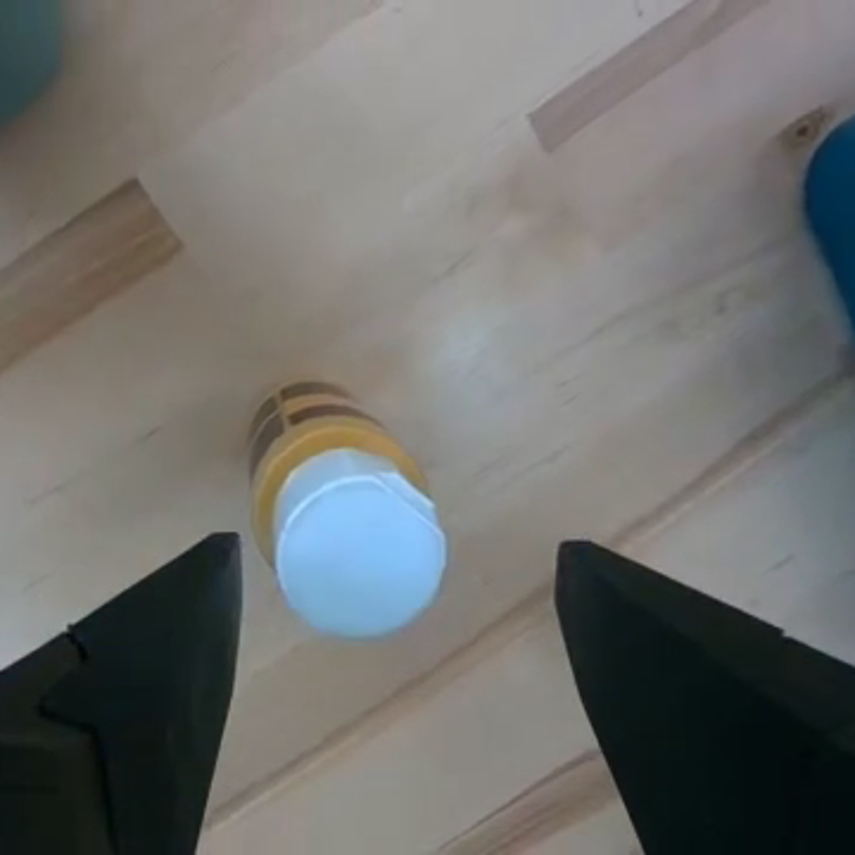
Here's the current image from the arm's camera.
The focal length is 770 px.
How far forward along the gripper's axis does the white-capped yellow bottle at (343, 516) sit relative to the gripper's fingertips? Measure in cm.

1.1

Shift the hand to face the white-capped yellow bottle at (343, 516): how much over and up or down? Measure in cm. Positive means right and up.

(-0.8, 0.3)

